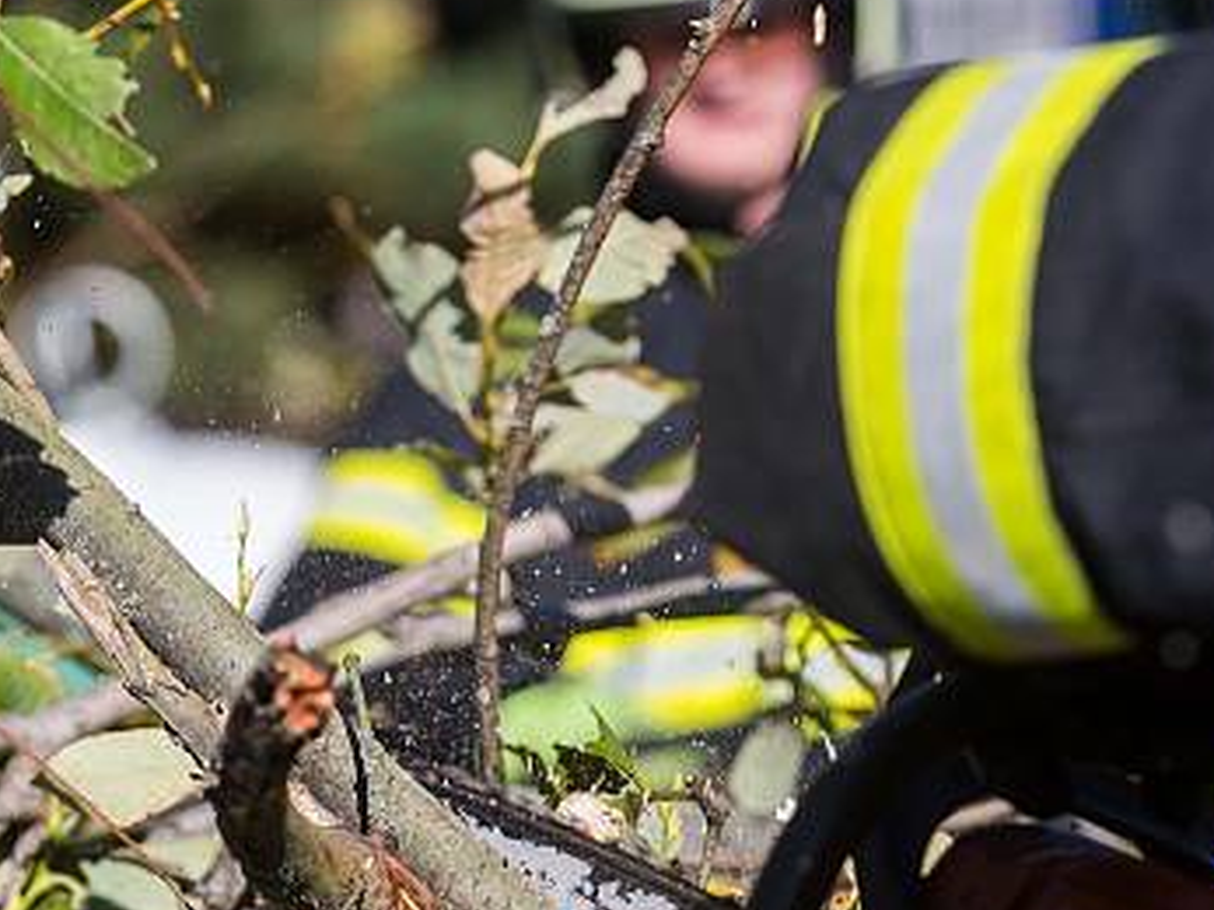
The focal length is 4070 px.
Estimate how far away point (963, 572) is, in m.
1.445
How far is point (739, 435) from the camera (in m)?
1.499
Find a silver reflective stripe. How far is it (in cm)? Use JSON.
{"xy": [953, 344], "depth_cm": 142.4}
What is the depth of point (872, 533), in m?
1.457
